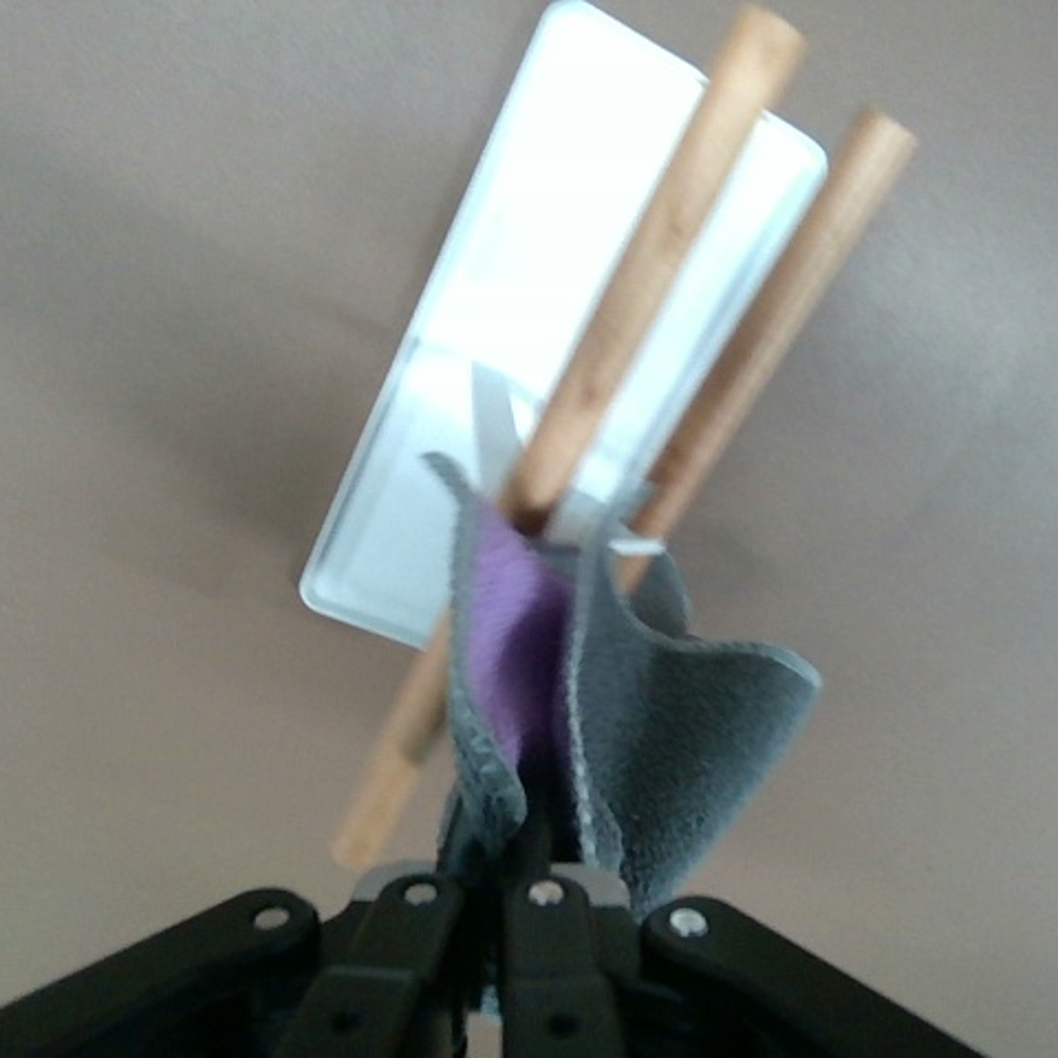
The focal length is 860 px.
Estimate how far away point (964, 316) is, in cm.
33.0
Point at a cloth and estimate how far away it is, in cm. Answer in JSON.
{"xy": [583, 688], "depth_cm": 17.3}
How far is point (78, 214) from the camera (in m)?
0.29
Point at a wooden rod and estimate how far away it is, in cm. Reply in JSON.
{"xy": [876, 148], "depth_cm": 19.8}
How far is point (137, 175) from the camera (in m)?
0.28
